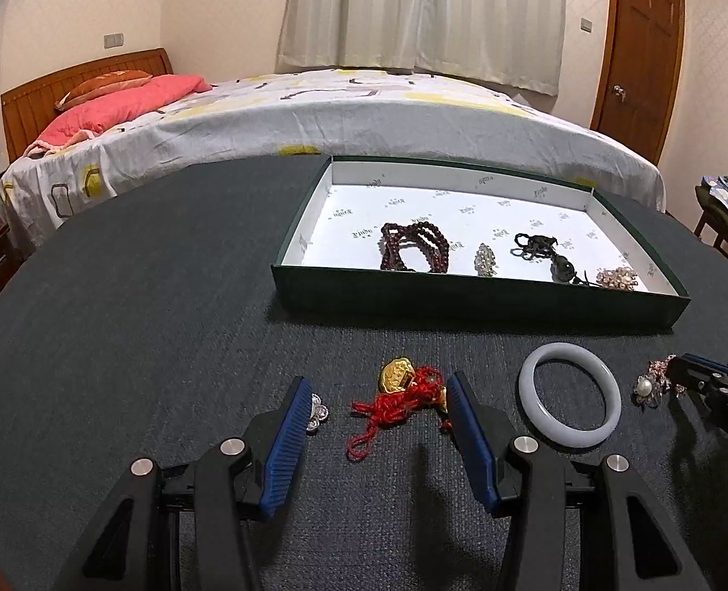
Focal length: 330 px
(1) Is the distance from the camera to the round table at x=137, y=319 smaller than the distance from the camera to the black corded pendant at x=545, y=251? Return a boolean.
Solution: true
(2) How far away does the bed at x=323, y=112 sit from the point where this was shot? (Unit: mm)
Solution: 517 mm
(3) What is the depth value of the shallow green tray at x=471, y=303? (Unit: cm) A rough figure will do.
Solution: 19 cm
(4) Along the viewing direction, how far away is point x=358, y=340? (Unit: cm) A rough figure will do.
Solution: 19 cm
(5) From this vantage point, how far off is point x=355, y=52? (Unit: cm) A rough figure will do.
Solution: 143 cm
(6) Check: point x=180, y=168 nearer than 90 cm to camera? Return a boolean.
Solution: true
